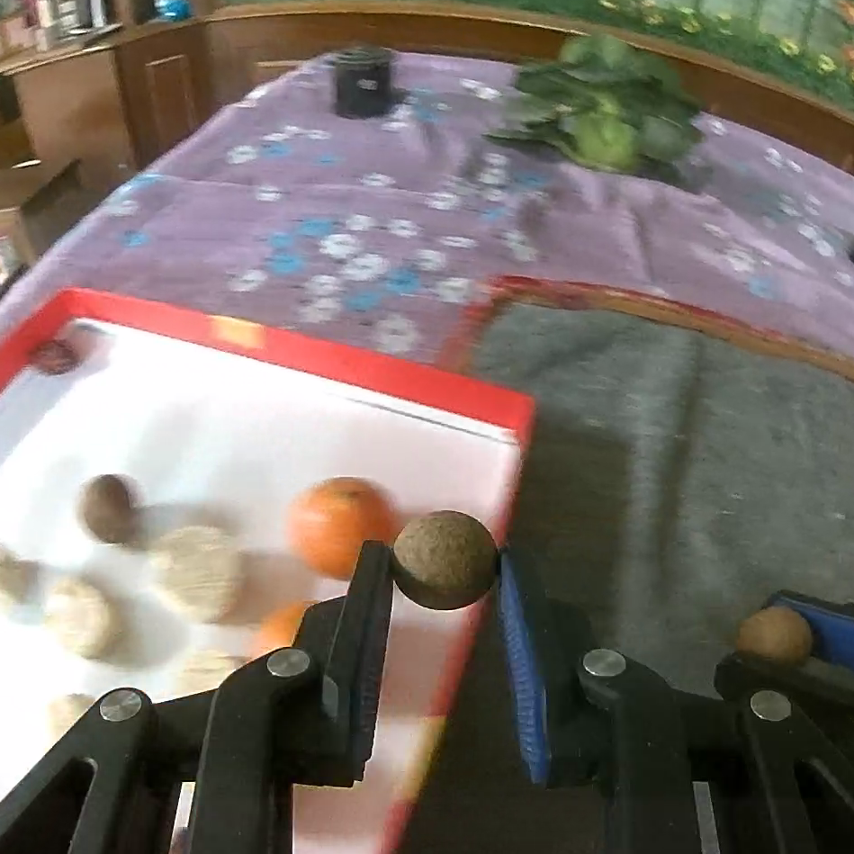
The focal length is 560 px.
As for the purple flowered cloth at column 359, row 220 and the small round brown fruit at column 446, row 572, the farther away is the purple flowered cloth.
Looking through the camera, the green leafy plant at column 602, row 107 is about 14.6 inches away.
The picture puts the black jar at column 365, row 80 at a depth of 17.1 inches.
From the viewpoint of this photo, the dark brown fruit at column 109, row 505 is 6.6 inches away.
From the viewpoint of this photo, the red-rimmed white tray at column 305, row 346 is 9.0 inches away.
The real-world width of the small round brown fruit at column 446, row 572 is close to 0.9 inches.
